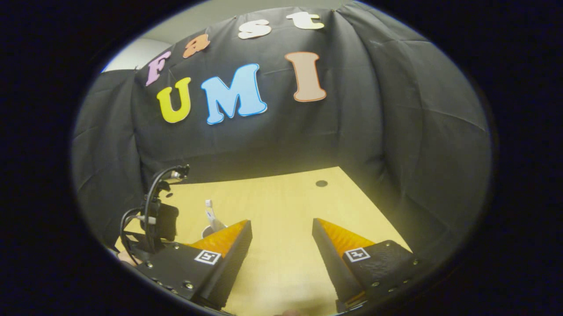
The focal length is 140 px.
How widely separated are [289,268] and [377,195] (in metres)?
0.58

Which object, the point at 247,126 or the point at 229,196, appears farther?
the point at 247,126

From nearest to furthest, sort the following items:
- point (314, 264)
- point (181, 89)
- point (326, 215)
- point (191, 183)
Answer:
point (314, 264) < point (326, 215) < point (181, 89) < point (191, 183)

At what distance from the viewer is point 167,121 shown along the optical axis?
0.66m

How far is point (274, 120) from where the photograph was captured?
0.63 metres

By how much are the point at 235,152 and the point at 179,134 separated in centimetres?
41.7

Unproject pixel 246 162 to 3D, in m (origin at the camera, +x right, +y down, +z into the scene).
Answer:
(-0.184, 0.002, 0.730)

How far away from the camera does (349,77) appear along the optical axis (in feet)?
1.60

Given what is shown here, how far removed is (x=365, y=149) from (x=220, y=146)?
74.0cm

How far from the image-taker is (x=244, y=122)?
64.9cm

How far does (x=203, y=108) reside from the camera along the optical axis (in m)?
0.64

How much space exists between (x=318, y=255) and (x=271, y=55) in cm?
88.5

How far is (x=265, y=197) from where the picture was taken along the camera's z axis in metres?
0.52

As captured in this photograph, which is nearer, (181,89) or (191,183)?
(181,89)

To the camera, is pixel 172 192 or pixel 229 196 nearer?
pixel 229 196

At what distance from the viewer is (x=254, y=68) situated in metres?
0.53

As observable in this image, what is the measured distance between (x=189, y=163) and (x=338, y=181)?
33.31 inches

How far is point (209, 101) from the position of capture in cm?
62.4

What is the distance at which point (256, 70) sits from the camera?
0.54 m

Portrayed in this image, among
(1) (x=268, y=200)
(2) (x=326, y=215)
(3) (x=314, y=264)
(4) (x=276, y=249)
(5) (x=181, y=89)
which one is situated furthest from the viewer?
(5) (x=181, y=89)

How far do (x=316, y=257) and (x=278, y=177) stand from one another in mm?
474

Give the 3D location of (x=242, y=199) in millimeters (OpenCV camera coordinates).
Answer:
(-155, 165, 520)

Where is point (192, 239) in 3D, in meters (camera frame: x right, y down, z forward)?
(-0.270, 0.266, 0.299)
